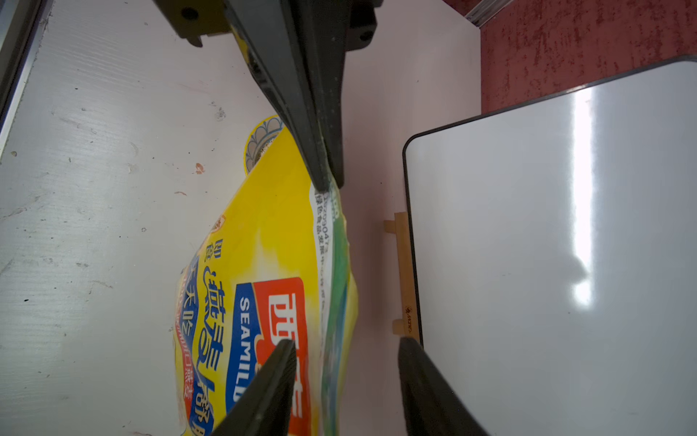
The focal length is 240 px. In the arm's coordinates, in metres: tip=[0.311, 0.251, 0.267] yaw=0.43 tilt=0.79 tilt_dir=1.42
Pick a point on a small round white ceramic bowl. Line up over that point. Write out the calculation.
Small round white ceramic bowl: pixel (259, 140)
Where the gripper would land: (335, 346)
Error right in the image ≈ -0.006 m
Error up in the image ≈ 0.173 m
Image right, in the arm's axes = (cos(yaw), sin(yaw)) = (cos(0.43), sin(0.43)) = (0.909, 0.417)
Image up, in the arm's axes = (-sin(yaw), cos(yaw)) = (-0.417, 0.909)
Move = error right × image right + error up × image up = -0.006 × (0.909, 0.417) + 0.173 × (-0.417, 0.909) = (-0.078, 0.155) m
Goal = tip + move = (0.311, 0.251) + (-0.078, 0.155) = (0.233, 0.406) m
Length of the move = √((-0.078)² + 0.155²) = 0.174 m
Lined up before moving (within 0.02 m)? 0.174 ≥ 0.02, so no
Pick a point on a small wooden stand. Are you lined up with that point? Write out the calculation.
Small wooden stand: pixel (403, 272)
Where the gripper would land: (335, 346)
Error right in the image ≈ 0.207 m
Error up in the image ≈ 0.018 m
Image right, in the arm's axes = (cos(yaw), sin(yaw)) = (cos(0.43), sin(0.43)) = (0.909, 0.417)
Image up, in the arm's axes = (-sin(yaw), cos(yaw)) = (-0.417, 0.909)
Move = error right × image right + error up × image up = 0.207 × (0.909, 0.417) + 0.018 × (-0.417, 0.909) = (0.181, 0.103) m
Goal = tip + move = (0.311, 0.251) + (0.181, 0.103) = (0.492, 0.354) m
Length of the move = √(0.181² + 0.103²) = 0.208 m
Lined up (within 0.02 m)? 0.208 ≥ 0.02, so no
